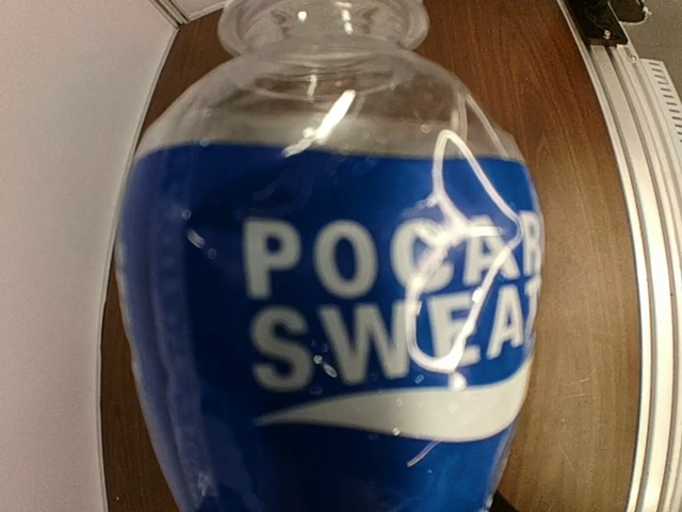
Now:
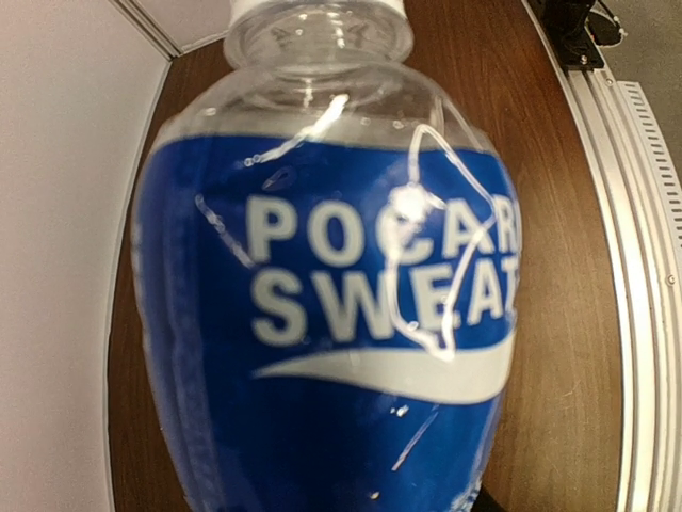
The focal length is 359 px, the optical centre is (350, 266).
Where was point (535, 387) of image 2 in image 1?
[550, 371]
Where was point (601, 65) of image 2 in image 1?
[624, 41]
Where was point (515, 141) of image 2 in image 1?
[535, 111]
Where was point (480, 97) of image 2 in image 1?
[498, 66]
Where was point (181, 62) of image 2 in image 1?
[188, 30]
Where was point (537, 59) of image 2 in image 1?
[558, 31]
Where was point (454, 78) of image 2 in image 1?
[472, 46]
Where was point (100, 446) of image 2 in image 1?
[92, 420]
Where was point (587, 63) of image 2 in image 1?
[610, 38]
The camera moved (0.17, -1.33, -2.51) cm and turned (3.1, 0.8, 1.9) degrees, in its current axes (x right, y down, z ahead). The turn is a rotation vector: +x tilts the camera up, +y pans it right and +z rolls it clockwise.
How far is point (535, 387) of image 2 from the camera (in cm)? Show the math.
In image 1: (550, 371)
Lens distortion: too large to triangulate
Estimated depth ≈ 31.4 cm
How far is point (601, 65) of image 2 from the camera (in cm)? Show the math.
In image 1: (624, 41)
Lens distortion: too large to triangulate
Estimated depth ≈ 36.1 cm
